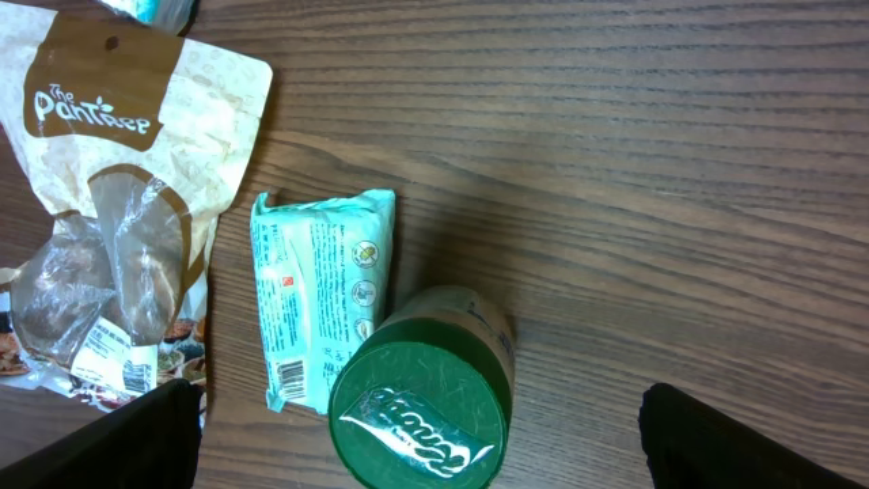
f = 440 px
Input: Making a collage where they overlap and the real depth order is kept, which of the green-lidded jar or the pale green packet at <319, 300> goes in front?
Options: the pale green packet | the green-lidded jar
Output: the green-lidded jar
Input: If you rotated this photo by 180 degrees, would the pale green packet at <319, 300> be the higher of the two, compared with the green-lidded jar?
Options: yes | no
Output: no
Input: Panning which way, left or right, would carry the beige snack bag at <116, 203> out of view before it ever reaches the centre?
Options: right | left
Output: right
